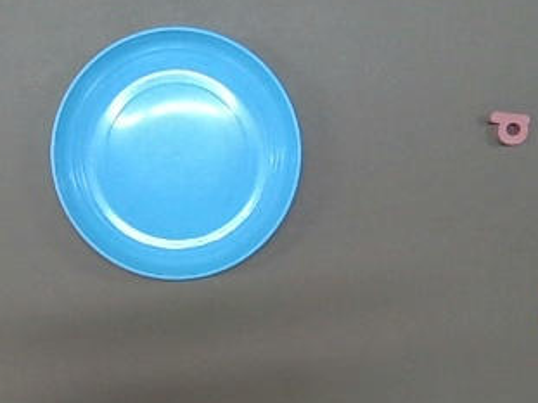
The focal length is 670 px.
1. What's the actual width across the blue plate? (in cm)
19.6
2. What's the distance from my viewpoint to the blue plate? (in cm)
54.5
